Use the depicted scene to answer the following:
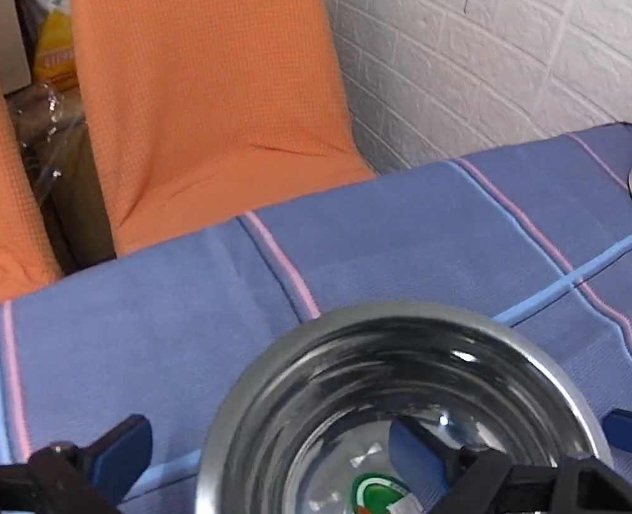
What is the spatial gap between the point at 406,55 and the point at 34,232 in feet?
2.038

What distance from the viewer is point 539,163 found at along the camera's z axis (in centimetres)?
33.1

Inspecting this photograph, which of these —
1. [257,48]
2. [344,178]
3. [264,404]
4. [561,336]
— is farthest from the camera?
[344,178]

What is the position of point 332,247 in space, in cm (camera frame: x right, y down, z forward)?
(0.9, -0.5, 25.0)

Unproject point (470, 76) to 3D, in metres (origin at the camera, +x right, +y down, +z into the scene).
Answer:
(0.223, -0.262, 0.614)

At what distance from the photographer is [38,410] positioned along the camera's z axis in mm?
171

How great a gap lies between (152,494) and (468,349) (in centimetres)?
12.8

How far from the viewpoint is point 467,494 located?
0.250 feet

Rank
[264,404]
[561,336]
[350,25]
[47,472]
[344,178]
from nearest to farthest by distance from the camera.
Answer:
[47,472], [264,404], [561,336], [344,178], [350,25]

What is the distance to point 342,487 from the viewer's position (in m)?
0.139

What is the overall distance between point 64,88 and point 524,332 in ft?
2.960

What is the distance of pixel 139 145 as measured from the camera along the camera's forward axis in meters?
0.585

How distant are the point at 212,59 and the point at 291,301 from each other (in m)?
0.488

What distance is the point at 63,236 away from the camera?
83.4 cm

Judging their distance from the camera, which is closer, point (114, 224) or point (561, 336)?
point (561, 336)

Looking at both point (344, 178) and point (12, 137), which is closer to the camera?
point (12, 137)

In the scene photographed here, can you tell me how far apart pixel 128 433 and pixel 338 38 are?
0.911 metres

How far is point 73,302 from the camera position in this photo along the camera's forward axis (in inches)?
8.34

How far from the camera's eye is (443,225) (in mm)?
270

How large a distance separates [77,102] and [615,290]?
85.5cm

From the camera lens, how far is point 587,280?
25.1cm

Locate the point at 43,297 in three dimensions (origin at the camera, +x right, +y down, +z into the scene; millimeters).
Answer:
(-140, 18, 212)
